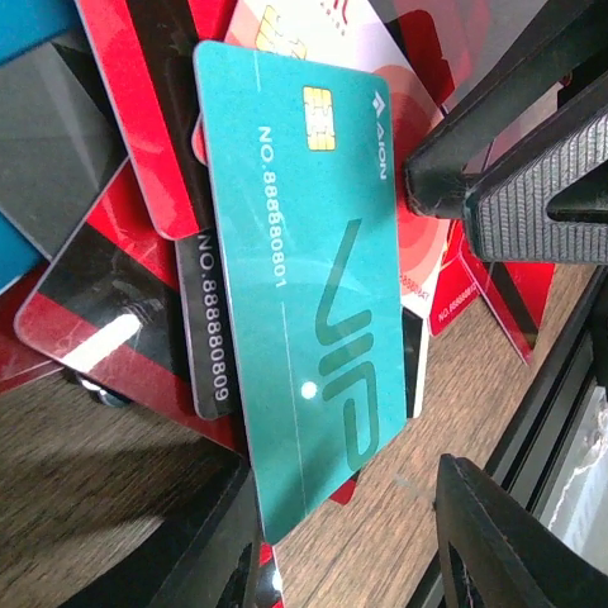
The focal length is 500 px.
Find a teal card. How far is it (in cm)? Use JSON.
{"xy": [297, 129], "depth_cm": 8.7}
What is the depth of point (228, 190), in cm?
7.6
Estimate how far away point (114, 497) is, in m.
0.078
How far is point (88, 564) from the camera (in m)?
0.075
